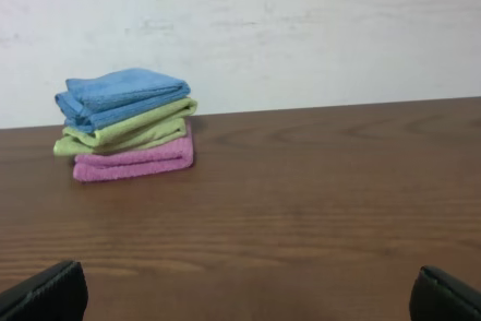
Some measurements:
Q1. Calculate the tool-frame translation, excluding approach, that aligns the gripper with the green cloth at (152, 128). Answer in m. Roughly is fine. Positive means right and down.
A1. -0.13, 0.11

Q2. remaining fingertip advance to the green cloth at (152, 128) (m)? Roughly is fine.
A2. 0.38

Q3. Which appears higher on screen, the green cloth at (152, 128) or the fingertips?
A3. the green cloth at (152, 128)

